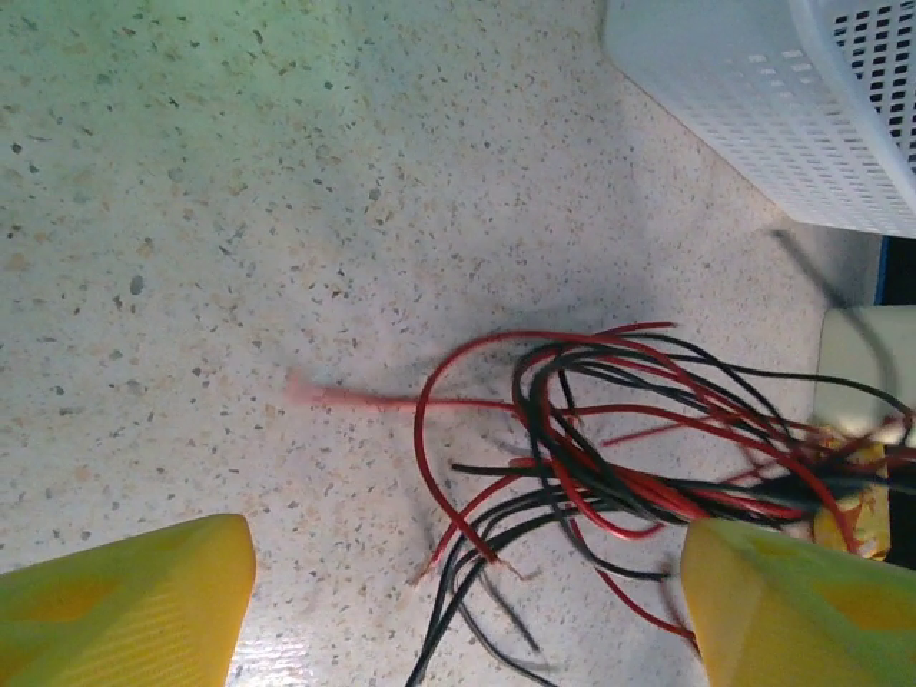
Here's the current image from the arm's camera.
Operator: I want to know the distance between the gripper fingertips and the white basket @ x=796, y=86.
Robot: 9.5 inches
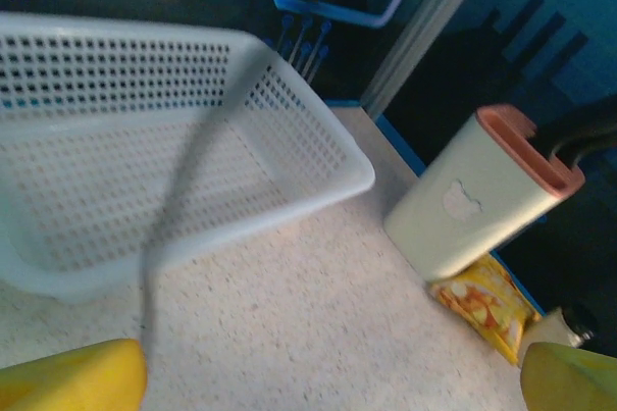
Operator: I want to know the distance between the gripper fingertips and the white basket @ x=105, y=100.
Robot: 17.2 inches
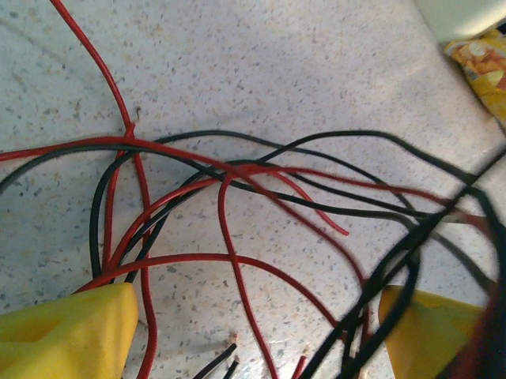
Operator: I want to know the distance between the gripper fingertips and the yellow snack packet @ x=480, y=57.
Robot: 17.2 inches
